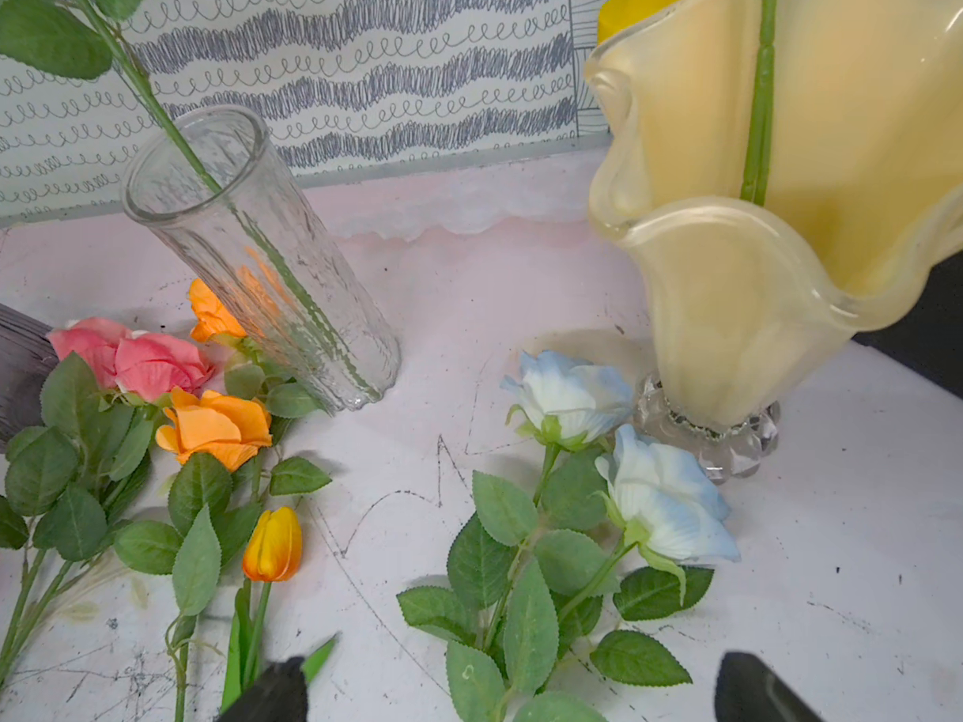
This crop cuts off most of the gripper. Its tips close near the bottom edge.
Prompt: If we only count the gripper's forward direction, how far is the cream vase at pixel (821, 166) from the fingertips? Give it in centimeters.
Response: About 18.1 cm.

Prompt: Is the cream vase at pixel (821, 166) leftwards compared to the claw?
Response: No.

